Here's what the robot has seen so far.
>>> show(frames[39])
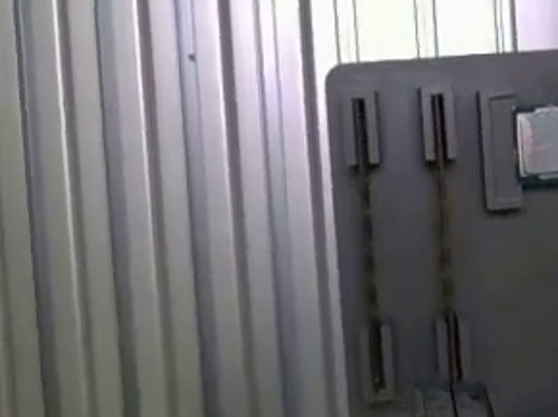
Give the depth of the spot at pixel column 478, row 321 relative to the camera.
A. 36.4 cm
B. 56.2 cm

A. 36.4 cm

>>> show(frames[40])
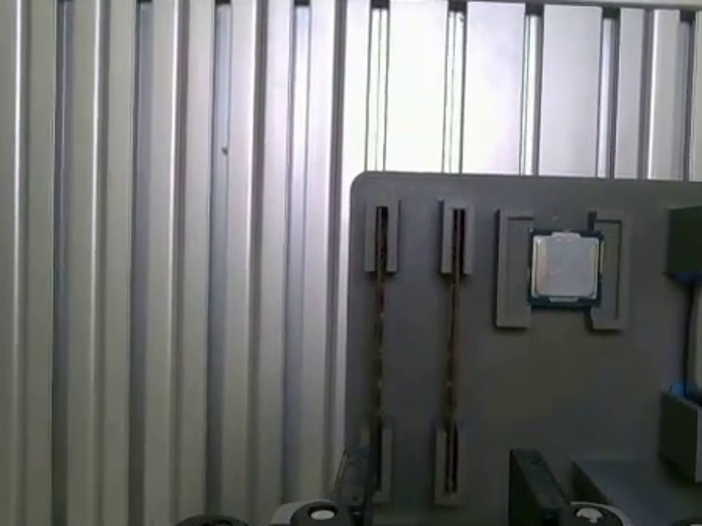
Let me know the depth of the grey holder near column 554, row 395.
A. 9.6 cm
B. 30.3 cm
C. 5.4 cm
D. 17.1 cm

B. 30.3 cm

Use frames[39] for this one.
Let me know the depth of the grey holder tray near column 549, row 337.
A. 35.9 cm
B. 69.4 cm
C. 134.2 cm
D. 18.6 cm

A. 35.9 cm

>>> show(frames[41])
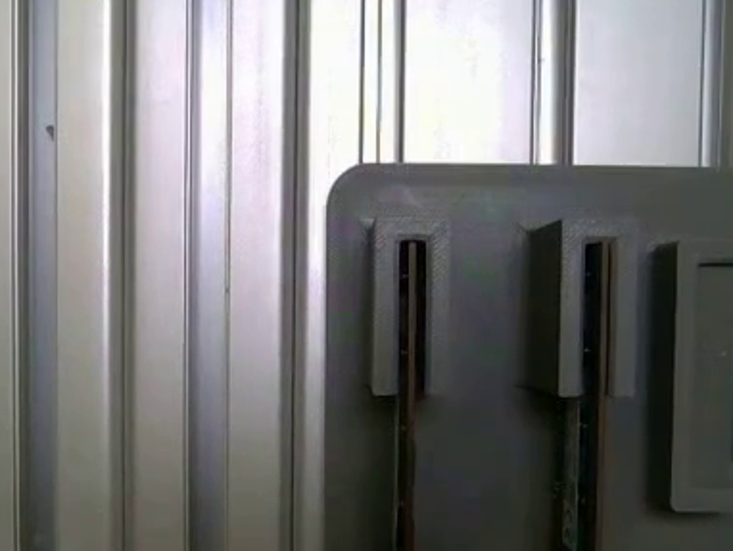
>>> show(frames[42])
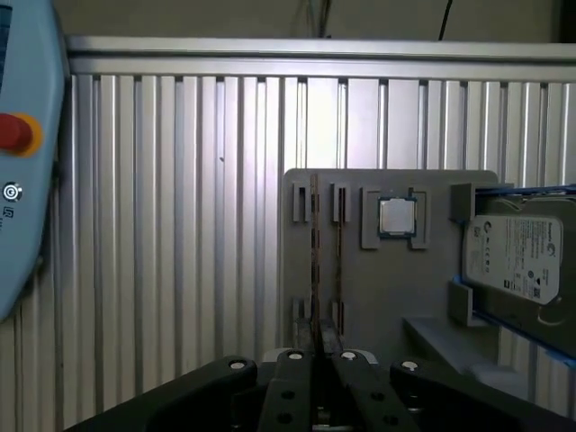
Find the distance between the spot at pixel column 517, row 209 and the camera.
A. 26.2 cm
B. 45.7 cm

A. 26.2 cm

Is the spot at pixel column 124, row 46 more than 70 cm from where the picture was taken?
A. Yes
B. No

B. No

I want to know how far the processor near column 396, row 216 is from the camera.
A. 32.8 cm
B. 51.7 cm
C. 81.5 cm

A. 32.8 cm

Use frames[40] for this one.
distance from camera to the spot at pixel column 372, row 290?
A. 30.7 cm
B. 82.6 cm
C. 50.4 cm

A. 30.7 cm

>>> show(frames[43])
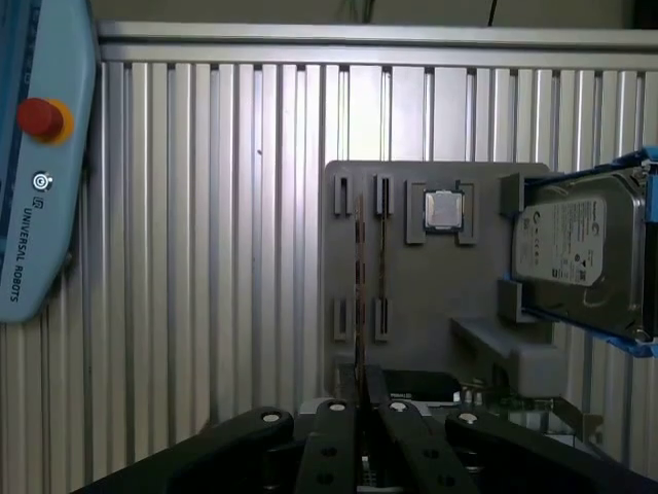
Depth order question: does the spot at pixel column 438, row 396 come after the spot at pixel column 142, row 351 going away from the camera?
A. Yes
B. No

B. No

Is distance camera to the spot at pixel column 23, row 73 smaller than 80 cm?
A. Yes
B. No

A. Yes

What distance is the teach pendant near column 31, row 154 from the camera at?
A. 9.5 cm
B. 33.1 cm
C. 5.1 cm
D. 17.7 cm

B. 33.1 cm

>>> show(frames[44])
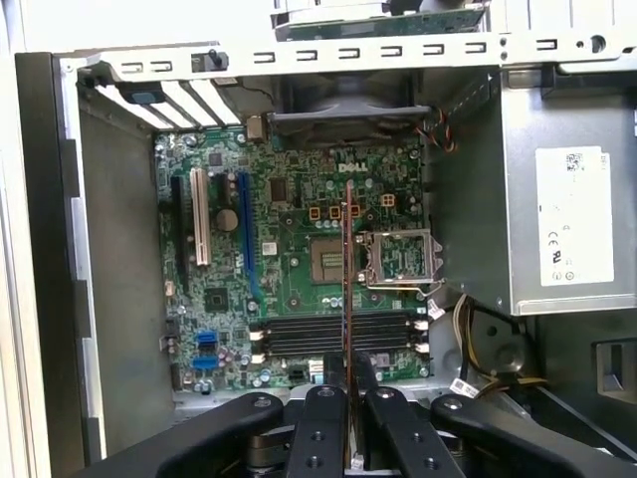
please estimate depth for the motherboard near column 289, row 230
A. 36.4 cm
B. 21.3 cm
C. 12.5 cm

A. 36.4 cm

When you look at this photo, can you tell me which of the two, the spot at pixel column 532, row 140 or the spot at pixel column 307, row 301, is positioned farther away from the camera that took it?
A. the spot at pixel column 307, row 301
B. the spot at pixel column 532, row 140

A. the spot at pixel column 307, row 301

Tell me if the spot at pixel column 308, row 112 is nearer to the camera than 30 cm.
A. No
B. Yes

B. Yes

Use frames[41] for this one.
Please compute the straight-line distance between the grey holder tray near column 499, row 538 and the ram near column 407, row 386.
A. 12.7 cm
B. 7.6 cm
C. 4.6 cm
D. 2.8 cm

C. 4.6 cm

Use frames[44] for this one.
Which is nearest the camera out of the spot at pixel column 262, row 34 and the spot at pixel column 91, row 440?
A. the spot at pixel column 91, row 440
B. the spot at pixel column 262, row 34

A. the spot at pixel column 91, row 440

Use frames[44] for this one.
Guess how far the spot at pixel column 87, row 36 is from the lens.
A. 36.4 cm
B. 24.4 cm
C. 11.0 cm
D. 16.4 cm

A. 36.4 cm

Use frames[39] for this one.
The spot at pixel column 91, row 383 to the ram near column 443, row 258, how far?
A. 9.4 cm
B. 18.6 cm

B. 18.6 cm

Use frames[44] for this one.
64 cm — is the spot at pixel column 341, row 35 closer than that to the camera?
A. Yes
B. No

A. Yes

